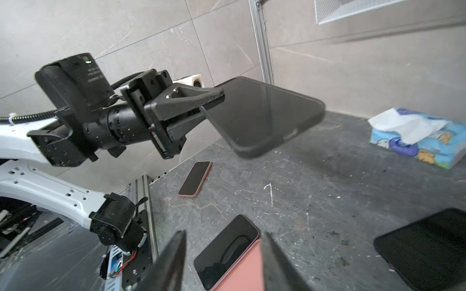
<question>which way should the gripper go, right or left, to line up with the pink case located at <243, 278>?</question>
<answer>right</answer>
<question>Would moving the gripper to the right take it away from the phone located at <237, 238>? True or false?</question>
<answer>false</answer>
<question>Determine whether a 26 centimetres forward translation of the gripper moves the fingertips beyond the point level with the phone. True or false?</question>
<answer>true</answer>
<question>Quick one: down or up in the image to get the gripper lined up with the pink case located at <243, 278>?</question>
<answer>down</answer>
